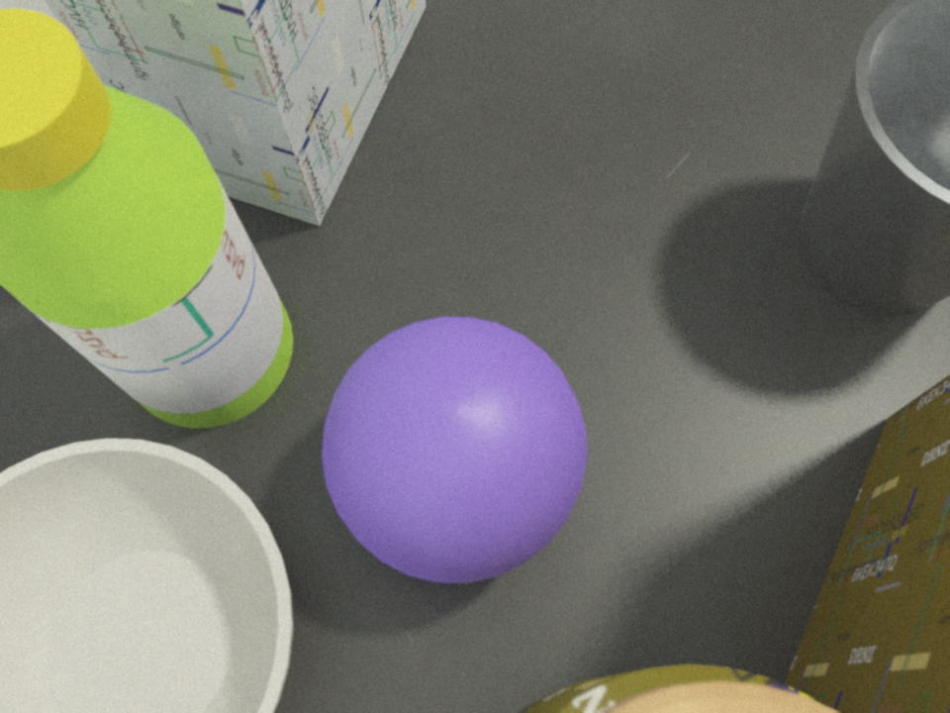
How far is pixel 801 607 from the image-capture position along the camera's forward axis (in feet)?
0.797

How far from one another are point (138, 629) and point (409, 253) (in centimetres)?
13.5

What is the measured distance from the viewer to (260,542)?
0.221 meters

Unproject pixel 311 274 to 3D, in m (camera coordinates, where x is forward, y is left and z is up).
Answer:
(0.281, 0.052, 0.026)

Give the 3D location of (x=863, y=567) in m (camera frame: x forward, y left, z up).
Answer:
(0.219, -0.096, -0.052)

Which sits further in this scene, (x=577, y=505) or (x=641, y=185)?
(x=641, y=185)

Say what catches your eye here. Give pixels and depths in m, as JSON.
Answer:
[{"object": "ball", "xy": [454, 450], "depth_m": 0.193}]

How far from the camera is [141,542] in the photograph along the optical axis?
0.245 m

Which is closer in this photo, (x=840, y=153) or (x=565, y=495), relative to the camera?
(x=565, y=495)

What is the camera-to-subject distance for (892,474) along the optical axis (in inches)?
9.15

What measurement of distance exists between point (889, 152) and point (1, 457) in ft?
0.834

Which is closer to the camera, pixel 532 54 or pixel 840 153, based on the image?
pixel 840 153

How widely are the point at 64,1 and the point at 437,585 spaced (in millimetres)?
179

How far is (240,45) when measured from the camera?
0.210m

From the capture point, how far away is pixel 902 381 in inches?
10.48

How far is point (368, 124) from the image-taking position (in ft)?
0.985

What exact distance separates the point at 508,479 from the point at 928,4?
0.534 ft

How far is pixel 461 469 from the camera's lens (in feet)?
0.632
